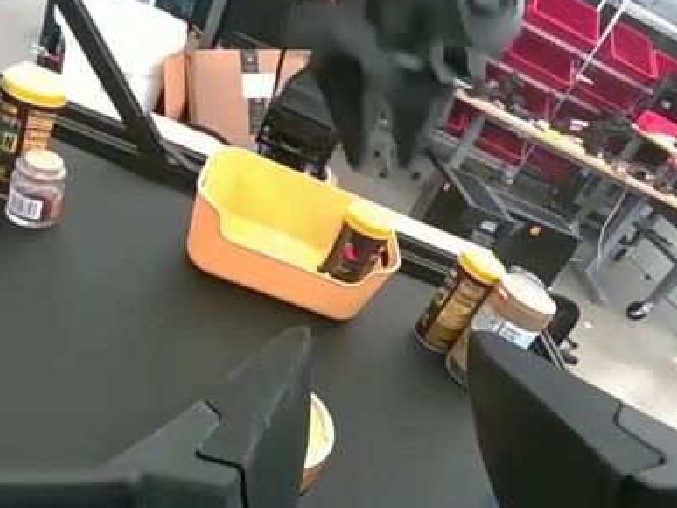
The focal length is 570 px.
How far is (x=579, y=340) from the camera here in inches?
117.76

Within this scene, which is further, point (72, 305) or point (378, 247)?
point (378, 247)

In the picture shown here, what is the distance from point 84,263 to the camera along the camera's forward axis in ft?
1.542

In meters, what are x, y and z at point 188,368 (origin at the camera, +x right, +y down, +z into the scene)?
(-0.114, 0.086, 0.426)

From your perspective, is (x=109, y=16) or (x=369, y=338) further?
(x=109, y=16)

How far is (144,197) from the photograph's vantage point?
597mm

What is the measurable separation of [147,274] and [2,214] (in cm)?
13.0

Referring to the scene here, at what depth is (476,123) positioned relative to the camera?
341.3 cm

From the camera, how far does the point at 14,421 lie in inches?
13.01

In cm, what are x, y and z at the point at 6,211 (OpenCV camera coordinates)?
(-27.9, -3.6, 46.9)

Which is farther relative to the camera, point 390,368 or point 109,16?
point 109,16

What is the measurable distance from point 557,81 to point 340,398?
4302 millimetres

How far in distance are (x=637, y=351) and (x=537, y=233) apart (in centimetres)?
122.5

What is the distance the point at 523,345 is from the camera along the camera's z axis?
53.9 cm

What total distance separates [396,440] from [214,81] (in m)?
2.007

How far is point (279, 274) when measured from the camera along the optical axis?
0.523m

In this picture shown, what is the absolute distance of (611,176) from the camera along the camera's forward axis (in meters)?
3.285

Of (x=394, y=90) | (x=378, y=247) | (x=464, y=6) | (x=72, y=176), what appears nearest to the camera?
(x=464, y=6)

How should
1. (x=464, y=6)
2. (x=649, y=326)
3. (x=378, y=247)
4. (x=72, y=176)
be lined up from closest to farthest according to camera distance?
(x=464, y=6), (x=378, y=247), (x=72, y=176), (x=649, y=326)

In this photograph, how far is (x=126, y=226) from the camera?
54.1 cm

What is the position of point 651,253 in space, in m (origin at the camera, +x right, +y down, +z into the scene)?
(2.606, -0.007, 4.719)

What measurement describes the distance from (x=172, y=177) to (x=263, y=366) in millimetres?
597

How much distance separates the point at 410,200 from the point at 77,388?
3314 mm
